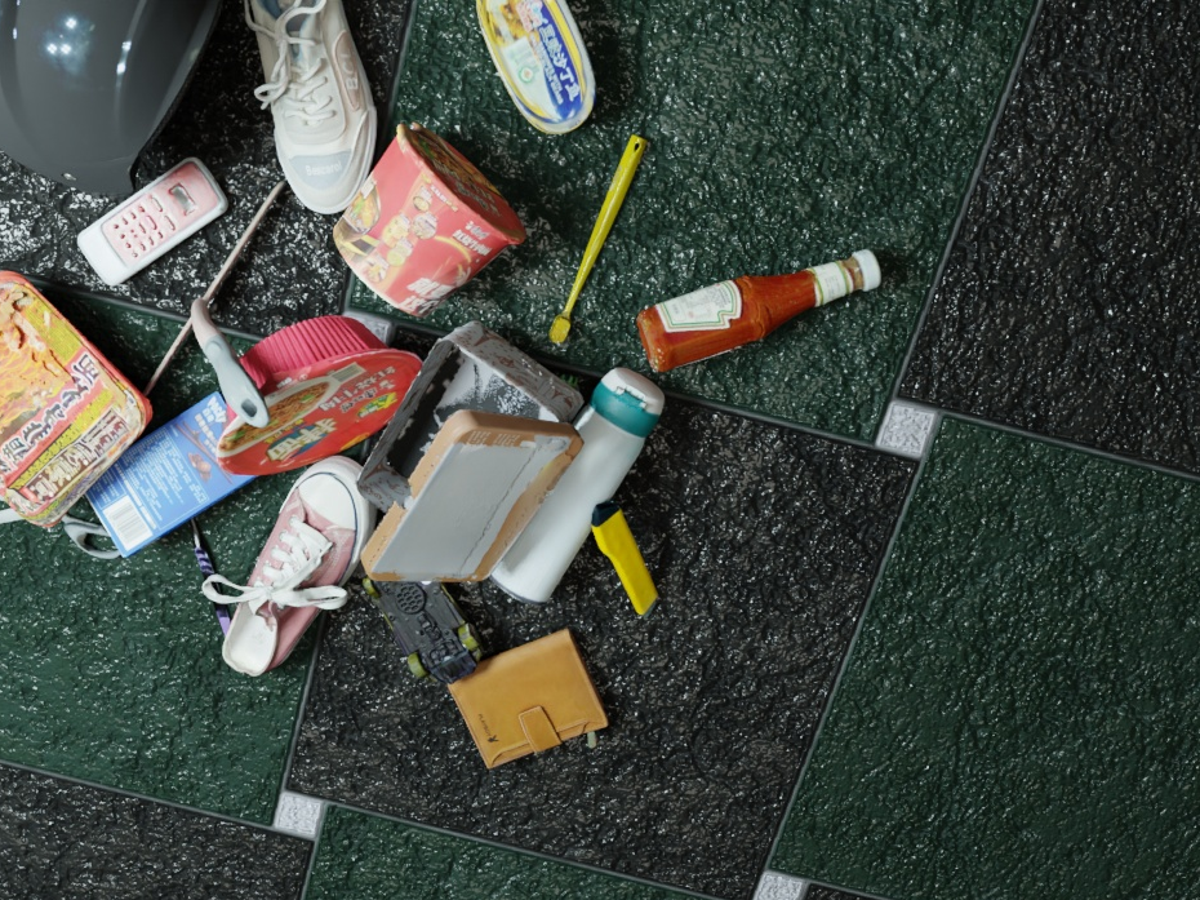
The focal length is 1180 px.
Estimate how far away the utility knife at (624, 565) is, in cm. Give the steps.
Edge pixels: (599, 504), (647, 614)
Physical span parallel to the image plane ≈ 11.0 cm
Span in the image = sqrt((647 - 599)^2 + (614 - 504)^2) = 120 px
Distance = focal length * physical span / span in the image = 1180 * 11.0 / 120 = 108.2 cm
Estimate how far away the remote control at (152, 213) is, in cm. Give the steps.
Edge pixels: (89, 265), (214, 178)
Physical span parallel to the image plane ≈ 13.4 cm
Span in the image = sqrt((214 - 89)^2 + (265 - 178)^2) = 152 px
Distance = focal length * physical span / span in the image = 1180 * 13.4 / 152 = 104.0 cm
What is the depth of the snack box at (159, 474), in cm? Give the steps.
Edge pixels: (86, 498), (226, 410)
Physical span parallel to the image plane ≈ 15.2 cm
Span in the image = sqrt((226 - 86)^2 + (498 - 410)^2) = 165 px
Distance = focal length * physical span / span in the image = 1180 * 15.2 / 165 = 108.7 cm
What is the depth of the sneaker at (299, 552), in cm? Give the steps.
Edge pixels: (367, 501), (223, 659)
Physical span parallel to the image plane ≈ 19.7 cm
Span in the image = sqrt((367 - 223)^2 + (659 - 501)^2) = 214 px
Distance = focal length * physical span / span in the image = 1180 * 19.7 / 214 = 108.6 cm
